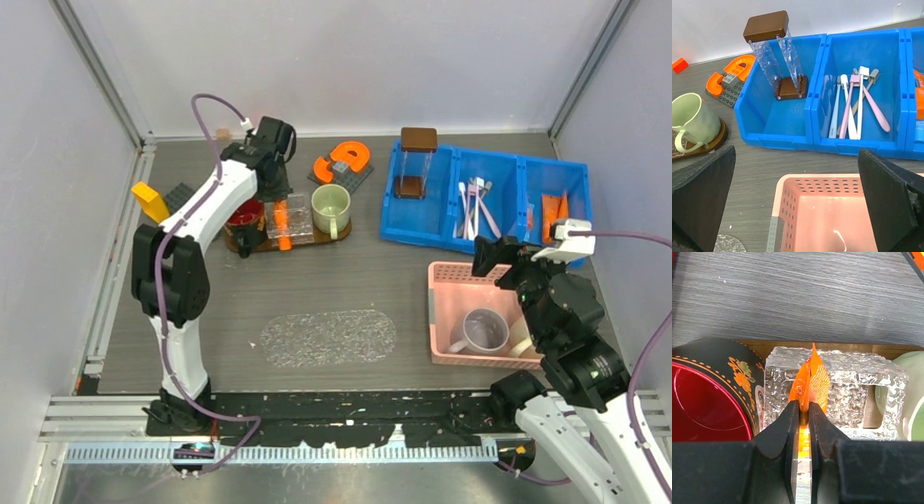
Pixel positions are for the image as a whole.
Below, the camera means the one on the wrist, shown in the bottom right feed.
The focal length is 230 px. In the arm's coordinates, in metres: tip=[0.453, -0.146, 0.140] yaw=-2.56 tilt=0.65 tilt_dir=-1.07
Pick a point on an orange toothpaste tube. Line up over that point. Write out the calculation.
Orange toothpaste tube: at (811, 380)
Going straight down, the gripper lands at: (796, 370)
Gap right in the picture ≈ 0.006 m
Gap up in the picture ≈ 0.019 m (measured in the arm's xy plane; from this camera angle, the point appears below the landing spot)
Picture right, in the arm's axes = (cos(yaw), sin(yaw)) = (cos(-2.56), sin(-2.56)) = (-0.836, -0.549)
Picture up, in the arm's axes = (-sin(yaw), cos(yaw)) = (0.549, -0.836)
Move = gap right × picture right + gap up × picture up = 0.006 × (-0.836, -0.549) + 0.019 × (0.549, -0.836) = (0.005, -0.019) m
New position = tip + move = (0.453, -0.146) + (0.005, -0.019) = (0.458, -0.165) m
Distance to move = √(0.005² + (-0.019)²) = 0.01965 m
Lined up before moving (within 0.02 m)? 0.01965 < 0.02, so yes
